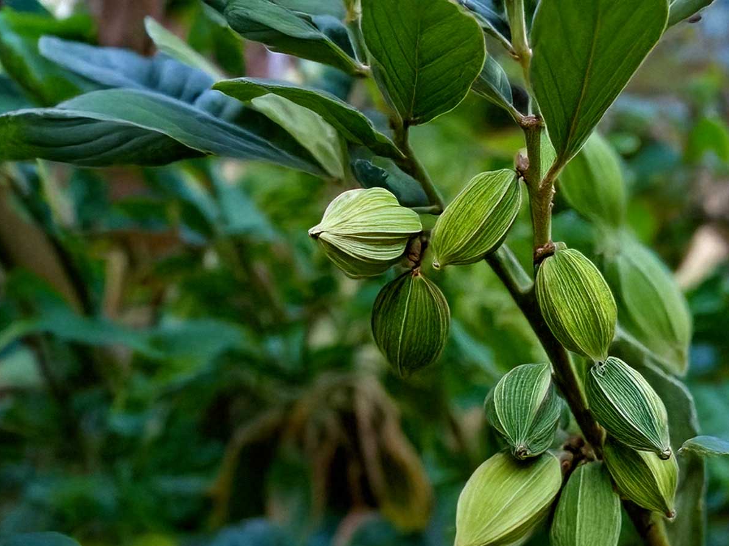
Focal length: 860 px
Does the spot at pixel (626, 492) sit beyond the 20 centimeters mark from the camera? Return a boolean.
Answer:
False
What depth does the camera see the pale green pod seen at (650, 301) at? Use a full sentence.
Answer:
Seen from the camera, the pale green pod seen at (650, 301) lies at a depth of 15.1 centimeters.
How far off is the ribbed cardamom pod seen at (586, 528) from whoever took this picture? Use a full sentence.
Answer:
The estimated depth of the ribbed cardamom pod seen at (586, 528) from the camera is 11.1 centimeters.
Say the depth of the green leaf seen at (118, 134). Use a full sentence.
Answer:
Measured from the camera, the green leaf seen at (118, 134) is 12.5 centimeters away.
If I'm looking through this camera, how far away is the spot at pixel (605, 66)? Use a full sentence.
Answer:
The spot at pixel (605, 66) lies at roughly 10.1 centimeters from the camera.
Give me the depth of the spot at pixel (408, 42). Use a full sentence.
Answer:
Seen from the camera, the spot at pixel (408, 42) lies at a depth of 10.5 centimeters.
